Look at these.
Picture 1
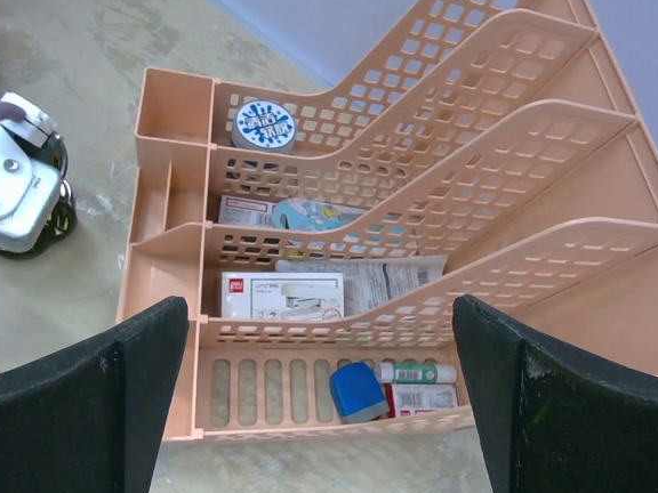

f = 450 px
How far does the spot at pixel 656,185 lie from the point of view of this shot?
271 mm
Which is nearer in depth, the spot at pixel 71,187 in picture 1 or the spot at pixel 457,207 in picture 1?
the spot at pixel 457,207 in picture 1
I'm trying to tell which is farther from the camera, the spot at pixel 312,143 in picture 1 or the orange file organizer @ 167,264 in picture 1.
the spot at pixel 312,143 in picture 1
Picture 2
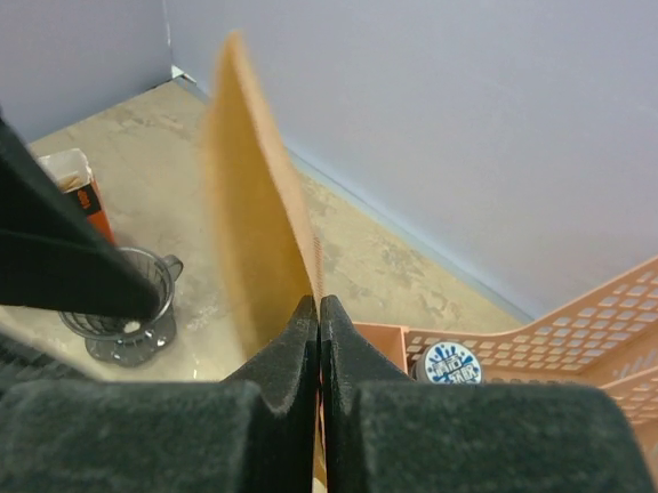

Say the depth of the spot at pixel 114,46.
698 mm
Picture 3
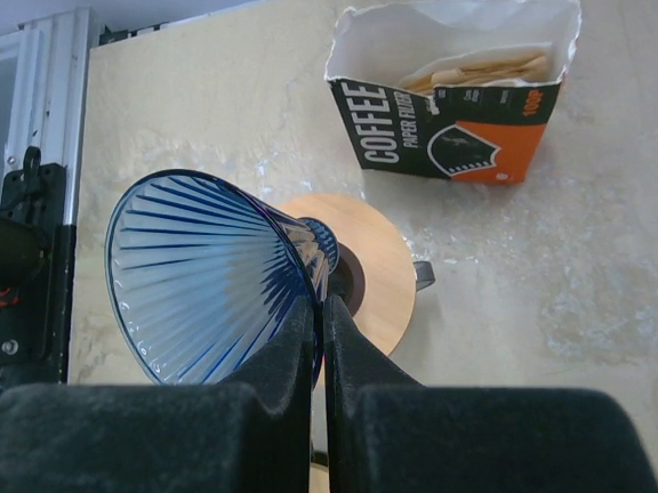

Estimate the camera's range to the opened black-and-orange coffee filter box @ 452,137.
310 mm
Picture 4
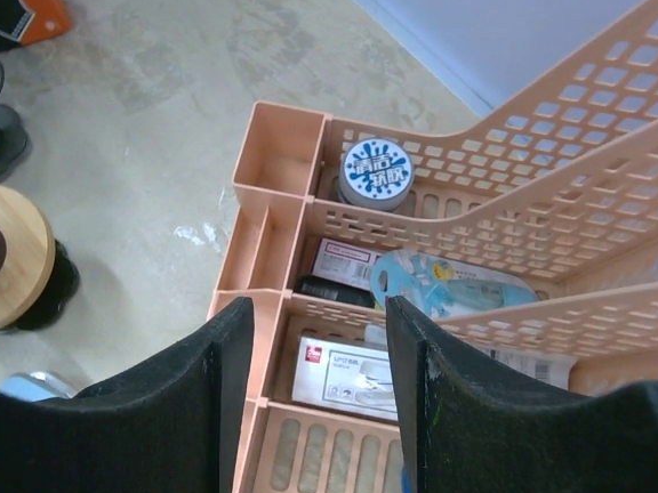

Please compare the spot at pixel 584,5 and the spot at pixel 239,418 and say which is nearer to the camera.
the spot at pixel 239,418
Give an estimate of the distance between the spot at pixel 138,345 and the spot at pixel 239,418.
326 mm
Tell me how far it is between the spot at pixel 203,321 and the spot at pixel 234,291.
68 mm
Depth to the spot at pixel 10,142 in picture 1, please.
207 mm
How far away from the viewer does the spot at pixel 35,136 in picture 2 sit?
669 mm
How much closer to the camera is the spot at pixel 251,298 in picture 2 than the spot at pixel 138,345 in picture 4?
269 mm
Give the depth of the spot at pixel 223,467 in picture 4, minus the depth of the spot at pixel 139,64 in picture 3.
-386 mm
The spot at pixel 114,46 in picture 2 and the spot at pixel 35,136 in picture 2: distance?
185 mm
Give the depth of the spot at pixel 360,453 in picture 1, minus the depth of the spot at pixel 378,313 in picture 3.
145 mm
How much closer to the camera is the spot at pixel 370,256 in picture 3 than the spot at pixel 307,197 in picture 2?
385 mm
